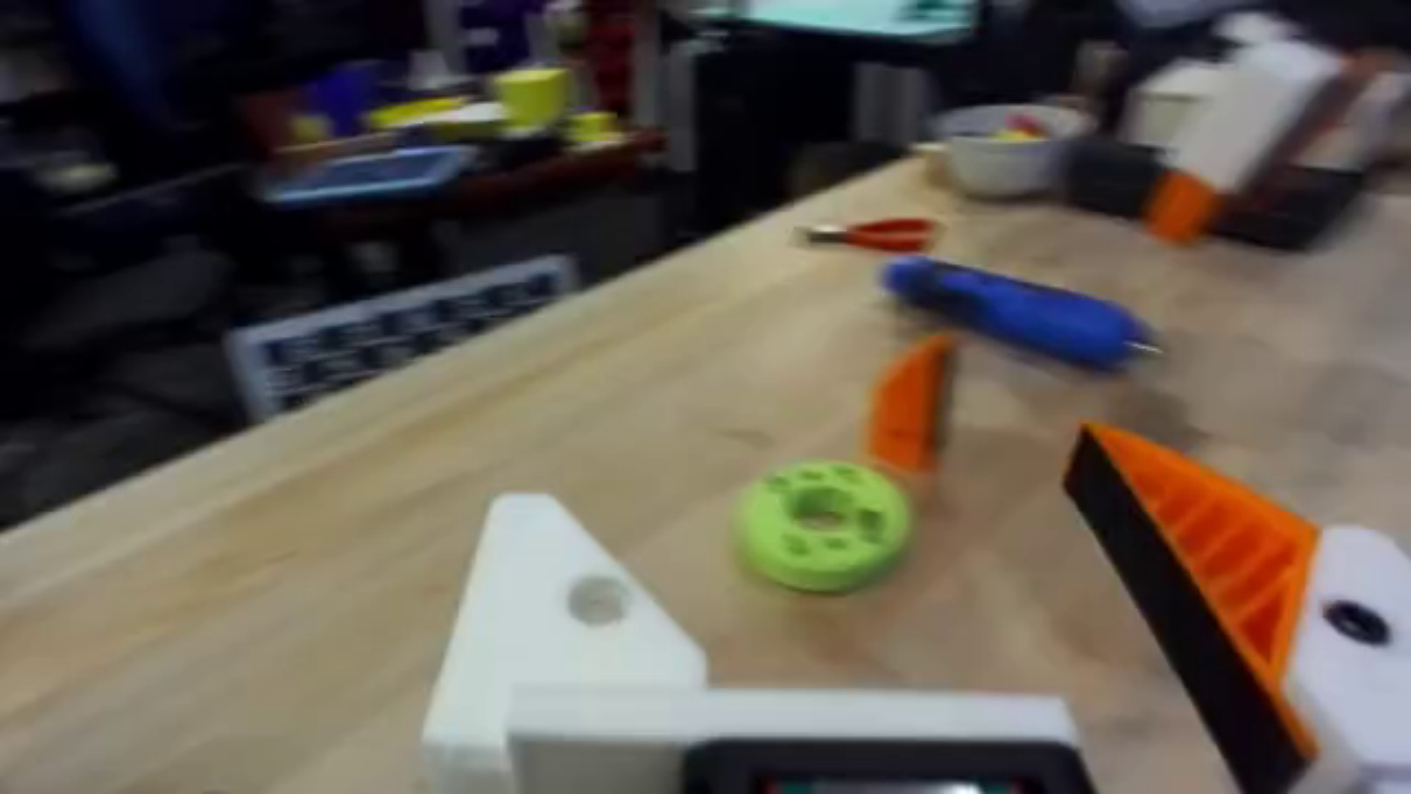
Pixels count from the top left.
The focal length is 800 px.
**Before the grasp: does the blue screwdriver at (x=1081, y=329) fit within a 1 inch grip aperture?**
no

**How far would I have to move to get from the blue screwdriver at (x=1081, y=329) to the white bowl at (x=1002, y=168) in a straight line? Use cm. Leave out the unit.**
34.5

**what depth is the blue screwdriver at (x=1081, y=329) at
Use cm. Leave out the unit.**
54.3

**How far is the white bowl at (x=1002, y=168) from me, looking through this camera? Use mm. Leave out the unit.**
826

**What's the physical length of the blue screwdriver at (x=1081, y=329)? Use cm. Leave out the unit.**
21.1

